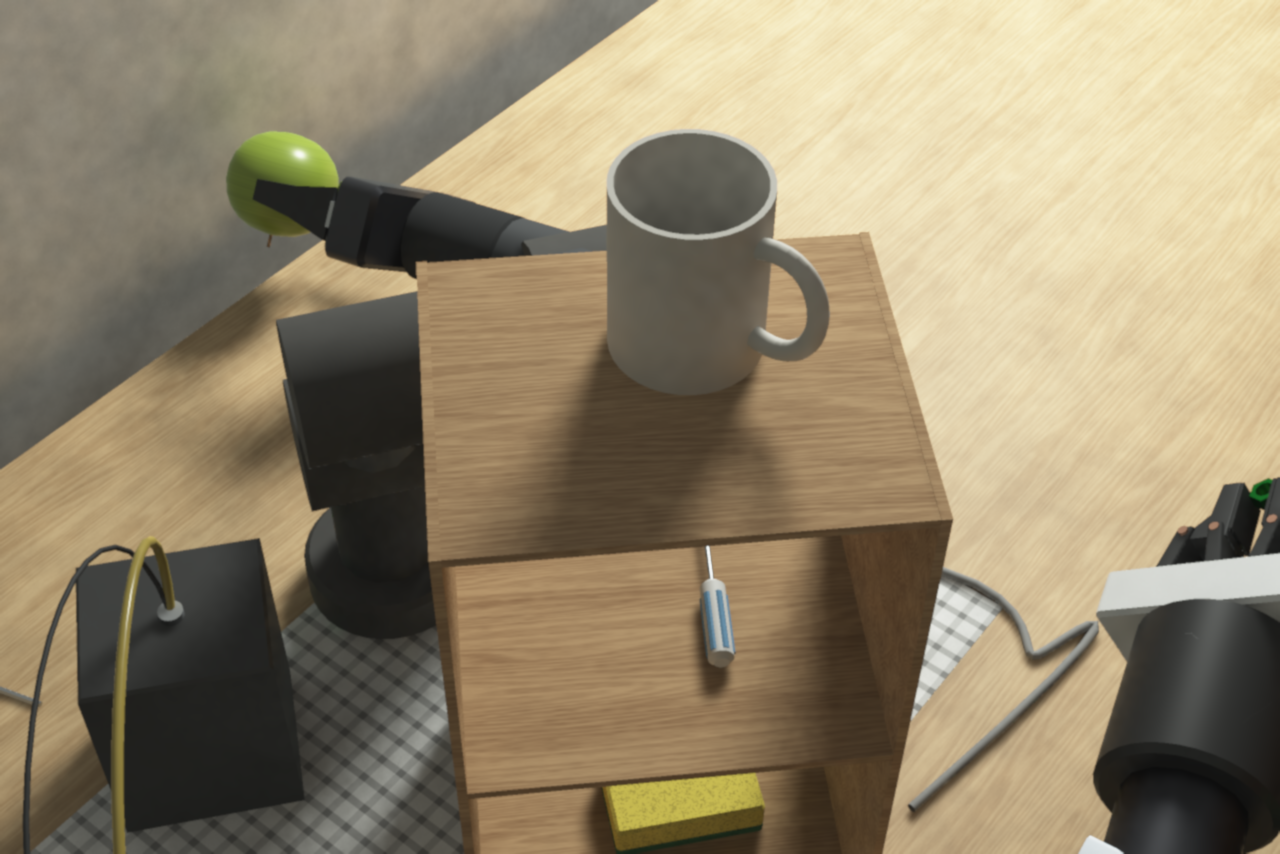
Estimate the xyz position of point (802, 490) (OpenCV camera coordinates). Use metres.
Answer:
(0.071, 0.028, 0.798)

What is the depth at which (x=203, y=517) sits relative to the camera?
4.183 ft

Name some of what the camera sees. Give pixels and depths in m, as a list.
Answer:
- screwdriver (716, 618): 0.964 m

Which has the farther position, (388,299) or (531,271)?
(388,299)

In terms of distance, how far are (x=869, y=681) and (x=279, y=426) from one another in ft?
1.820

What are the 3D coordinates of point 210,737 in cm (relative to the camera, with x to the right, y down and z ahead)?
(-24.7, 17.9, 105.2)

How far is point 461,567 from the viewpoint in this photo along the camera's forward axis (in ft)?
3.292

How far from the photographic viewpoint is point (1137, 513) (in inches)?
50.60

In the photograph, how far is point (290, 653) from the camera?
3.925 ft

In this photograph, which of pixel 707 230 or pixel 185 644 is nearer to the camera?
pixel 707 230

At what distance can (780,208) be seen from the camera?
1503 millimetres

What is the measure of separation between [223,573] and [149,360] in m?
0.451

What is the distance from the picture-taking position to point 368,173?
5.164ft

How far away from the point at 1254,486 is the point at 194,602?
0.582m

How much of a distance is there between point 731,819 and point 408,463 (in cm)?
28.7

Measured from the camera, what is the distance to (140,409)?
4.409 feet

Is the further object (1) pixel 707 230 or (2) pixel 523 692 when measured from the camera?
(2) pixel 523 692

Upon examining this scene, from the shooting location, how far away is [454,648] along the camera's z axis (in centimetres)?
87.1
